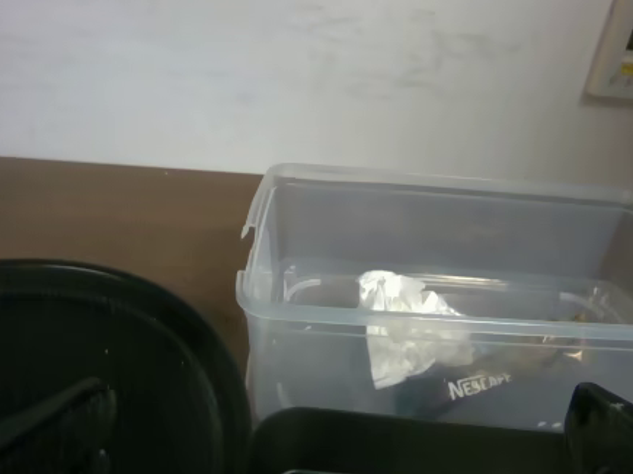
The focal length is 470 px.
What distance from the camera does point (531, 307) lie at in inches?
15.76

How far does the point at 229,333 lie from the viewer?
358mm

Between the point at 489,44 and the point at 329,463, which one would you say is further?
the point at 489,44

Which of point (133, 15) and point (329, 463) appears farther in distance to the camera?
point (133, 15)

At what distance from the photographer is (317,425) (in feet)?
0.814

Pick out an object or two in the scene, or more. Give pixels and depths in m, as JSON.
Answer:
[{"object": "tub", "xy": [488, 202], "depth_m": 0.390}]

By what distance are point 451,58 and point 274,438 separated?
0.476 metres

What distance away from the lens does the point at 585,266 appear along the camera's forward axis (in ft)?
1.377

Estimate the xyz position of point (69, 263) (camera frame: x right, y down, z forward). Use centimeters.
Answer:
(-19.6, 2.1, 38.4)

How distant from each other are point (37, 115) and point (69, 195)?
0.440ft

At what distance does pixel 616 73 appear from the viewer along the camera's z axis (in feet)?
1.785

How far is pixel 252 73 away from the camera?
56.5 centimetres

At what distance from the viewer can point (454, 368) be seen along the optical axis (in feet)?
0.832

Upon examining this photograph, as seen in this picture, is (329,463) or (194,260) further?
(194,260)

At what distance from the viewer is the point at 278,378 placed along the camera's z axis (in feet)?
0.829

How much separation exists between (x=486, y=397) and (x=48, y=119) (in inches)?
23.13

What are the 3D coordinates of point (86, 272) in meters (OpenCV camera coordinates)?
(-0.179, 0.028, 0.377)

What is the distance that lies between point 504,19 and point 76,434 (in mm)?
587
